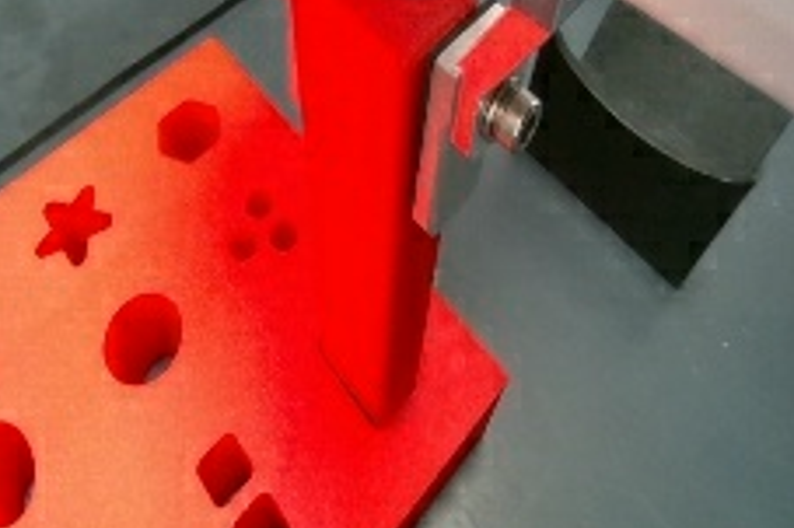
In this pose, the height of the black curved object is 6 centimeters.
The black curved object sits 30 centimeters from the camera.
